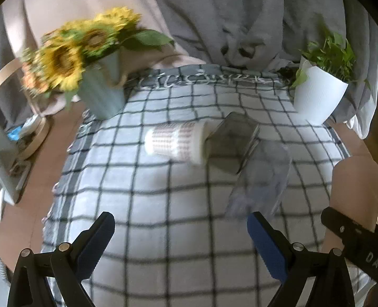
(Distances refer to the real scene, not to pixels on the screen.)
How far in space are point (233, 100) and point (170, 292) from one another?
1.359ft

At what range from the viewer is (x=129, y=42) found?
0.327 metres

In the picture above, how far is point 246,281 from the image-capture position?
153mm

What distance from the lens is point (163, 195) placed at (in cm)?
24.0

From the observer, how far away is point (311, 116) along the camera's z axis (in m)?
0.327

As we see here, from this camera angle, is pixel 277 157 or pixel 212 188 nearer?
pixel 277 157

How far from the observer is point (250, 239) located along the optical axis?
0.190 metres

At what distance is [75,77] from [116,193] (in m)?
0.211

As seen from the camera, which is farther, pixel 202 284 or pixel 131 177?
pixel 131 177

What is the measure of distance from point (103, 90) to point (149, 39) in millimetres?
159

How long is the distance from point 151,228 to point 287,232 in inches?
8.03

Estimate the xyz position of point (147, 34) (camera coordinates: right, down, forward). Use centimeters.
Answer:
(-9.2, -28.4, 29.5)

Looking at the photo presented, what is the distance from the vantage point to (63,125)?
15.61 inches

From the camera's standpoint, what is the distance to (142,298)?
0.465 ft

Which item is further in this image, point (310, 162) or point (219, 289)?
point (310, 162)

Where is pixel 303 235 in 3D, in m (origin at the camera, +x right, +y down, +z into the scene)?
(0.181, 0.122, 0.180)

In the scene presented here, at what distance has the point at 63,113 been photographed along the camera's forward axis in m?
0.446
